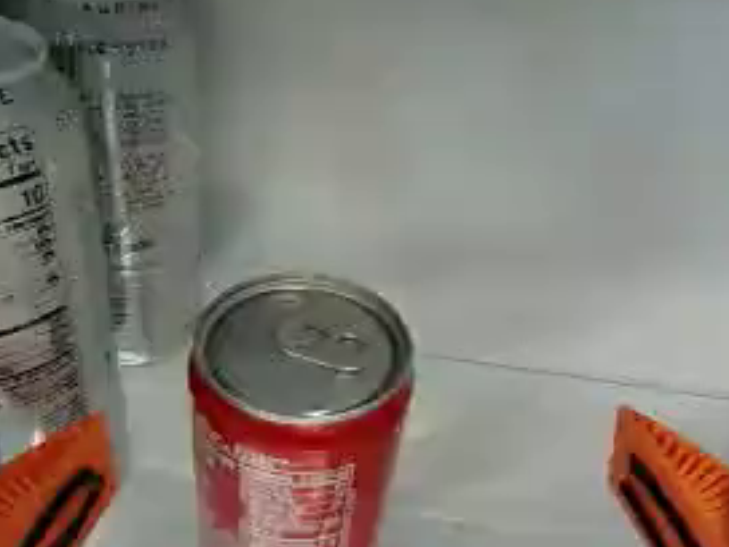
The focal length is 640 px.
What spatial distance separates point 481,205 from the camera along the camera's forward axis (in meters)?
0.287

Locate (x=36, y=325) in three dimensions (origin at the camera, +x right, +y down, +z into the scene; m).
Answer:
(-0.085, 0.014, 0.164)

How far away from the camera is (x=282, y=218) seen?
297mm

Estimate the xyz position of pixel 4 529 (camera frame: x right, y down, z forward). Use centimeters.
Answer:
(-7.4, 5.3, 12.9)

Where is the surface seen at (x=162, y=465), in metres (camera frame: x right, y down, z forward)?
(-0.121, 0.115, 0.379)

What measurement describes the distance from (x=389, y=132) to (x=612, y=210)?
104 mm

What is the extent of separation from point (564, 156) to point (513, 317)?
84 mm

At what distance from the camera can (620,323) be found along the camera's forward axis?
1.030ft

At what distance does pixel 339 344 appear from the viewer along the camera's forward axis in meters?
0.159

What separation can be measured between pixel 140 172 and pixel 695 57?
0.706ft

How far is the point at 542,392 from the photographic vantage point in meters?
0.339

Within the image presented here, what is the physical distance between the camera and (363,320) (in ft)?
0.546

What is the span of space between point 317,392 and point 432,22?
16.6cm

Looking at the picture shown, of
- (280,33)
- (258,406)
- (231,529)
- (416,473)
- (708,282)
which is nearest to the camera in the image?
(258,406)

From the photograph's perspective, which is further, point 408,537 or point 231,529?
point 408,537

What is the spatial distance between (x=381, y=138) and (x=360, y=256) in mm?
58

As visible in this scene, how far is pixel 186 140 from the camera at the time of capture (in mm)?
244

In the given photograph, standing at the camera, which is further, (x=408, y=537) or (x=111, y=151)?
(x=408, y=537)

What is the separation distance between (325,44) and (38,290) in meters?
0.151

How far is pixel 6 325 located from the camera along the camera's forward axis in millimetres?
159

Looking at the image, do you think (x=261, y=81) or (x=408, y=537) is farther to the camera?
(x=408, y=537)

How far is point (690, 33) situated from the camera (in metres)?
0.244

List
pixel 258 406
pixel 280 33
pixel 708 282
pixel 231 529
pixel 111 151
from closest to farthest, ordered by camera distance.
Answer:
pixel 258 406
pixel 231 529
pixel 111 151
pixel 280 33
pixel 708 282
